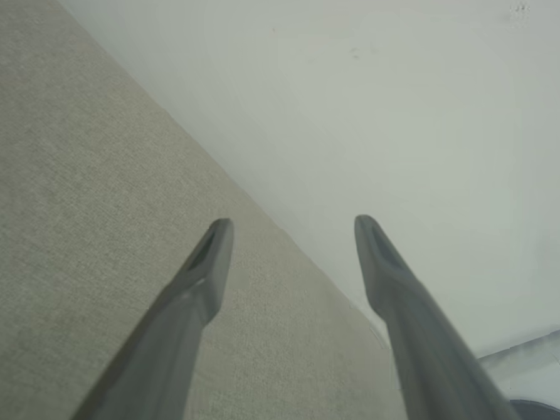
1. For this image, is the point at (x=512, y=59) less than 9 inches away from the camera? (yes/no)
No.
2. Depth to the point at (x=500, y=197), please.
Approx. 67.1 centimeters.
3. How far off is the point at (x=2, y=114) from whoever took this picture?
Approx. 20.5 centimeters.
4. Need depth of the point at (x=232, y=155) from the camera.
Approx. 60.8 centimeters.
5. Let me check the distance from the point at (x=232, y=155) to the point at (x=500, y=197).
Approx. 61.5 centimeters.
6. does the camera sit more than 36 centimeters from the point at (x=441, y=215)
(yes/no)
Yes.
